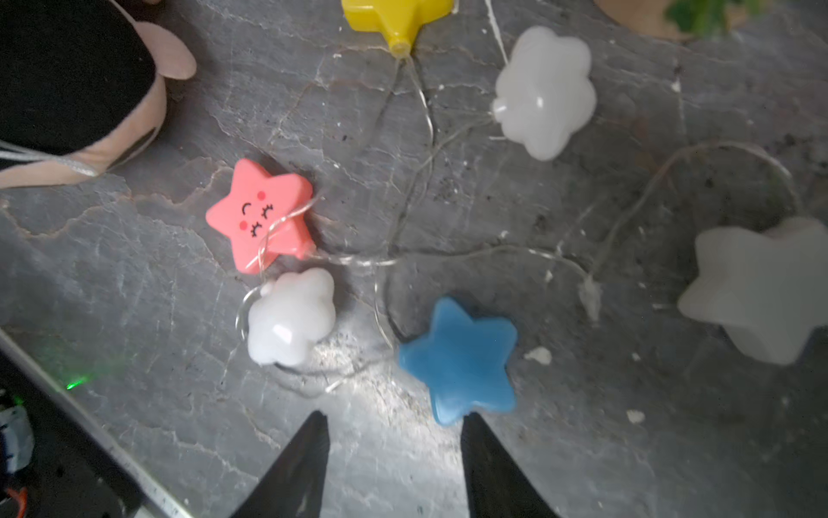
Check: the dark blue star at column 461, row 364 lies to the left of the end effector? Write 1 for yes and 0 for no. 0
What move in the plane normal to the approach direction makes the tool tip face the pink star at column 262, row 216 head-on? Just 73 mm left and 39 mm up.
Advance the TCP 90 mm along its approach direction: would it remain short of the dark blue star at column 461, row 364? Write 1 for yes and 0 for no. 0
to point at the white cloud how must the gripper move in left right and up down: Go 54 mm left and 2 mm up.
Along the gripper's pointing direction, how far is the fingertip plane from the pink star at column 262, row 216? Close to 83 mm.
